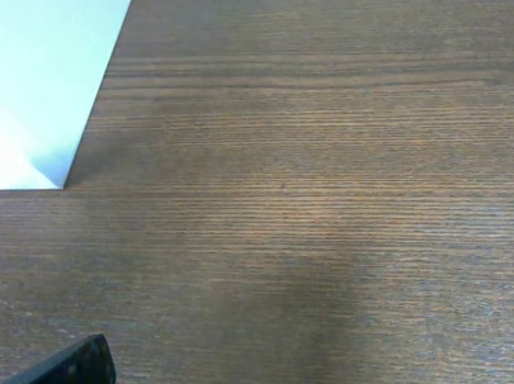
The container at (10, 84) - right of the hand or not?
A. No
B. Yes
A.
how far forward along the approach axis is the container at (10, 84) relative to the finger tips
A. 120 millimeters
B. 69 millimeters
A.
